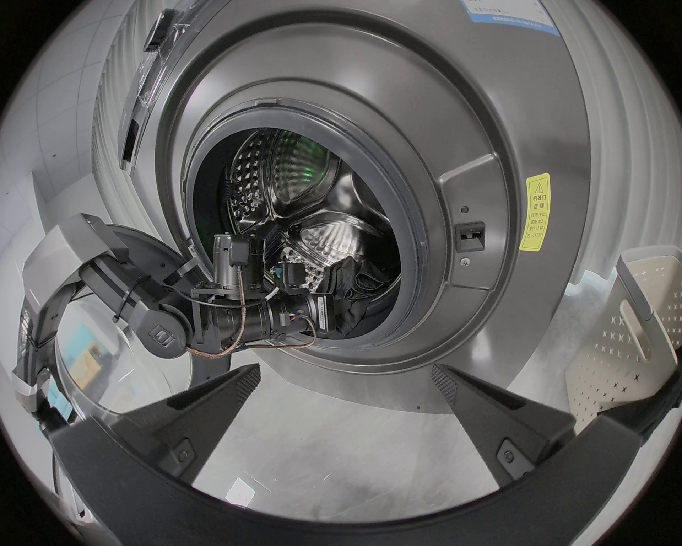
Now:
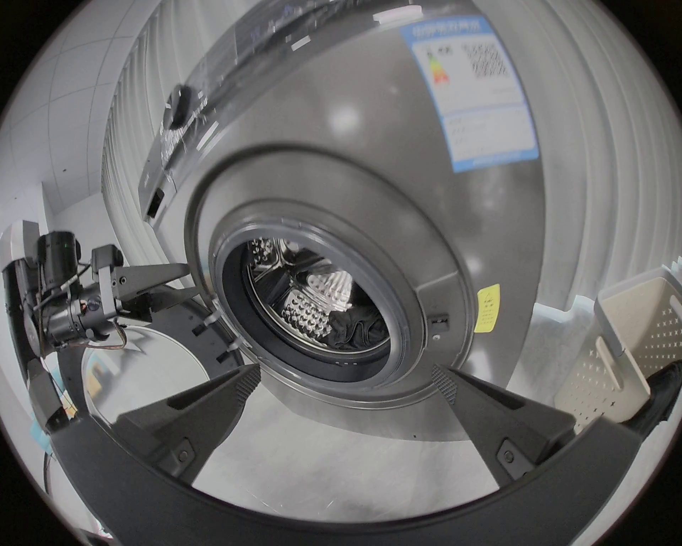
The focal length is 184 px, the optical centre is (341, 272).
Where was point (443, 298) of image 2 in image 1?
[477, 194]
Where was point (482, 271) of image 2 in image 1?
[529, 150]
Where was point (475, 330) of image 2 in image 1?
[521, 246]
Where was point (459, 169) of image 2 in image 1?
[478, 20]
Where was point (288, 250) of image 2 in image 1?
[279, 201]
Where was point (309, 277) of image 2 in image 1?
[302, 232]
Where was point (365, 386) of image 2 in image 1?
[365, 342]
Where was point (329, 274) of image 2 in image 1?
[325, 226]
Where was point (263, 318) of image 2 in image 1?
hidden
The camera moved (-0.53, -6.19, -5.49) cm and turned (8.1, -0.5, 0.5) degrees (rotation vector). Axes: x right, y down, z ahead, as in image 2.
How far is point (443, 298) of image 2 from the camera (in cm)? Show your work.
Same point in image 1: (477, 194)
Lens distortion: too large to triangulate
Estimated depth ≈ 15.7 cm
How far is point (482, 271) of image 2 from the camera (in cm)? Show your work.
Same point in image 1: (529, 150)
Lens distortion: too large to triangulate
Estimated depth ≈ 12.8 cm
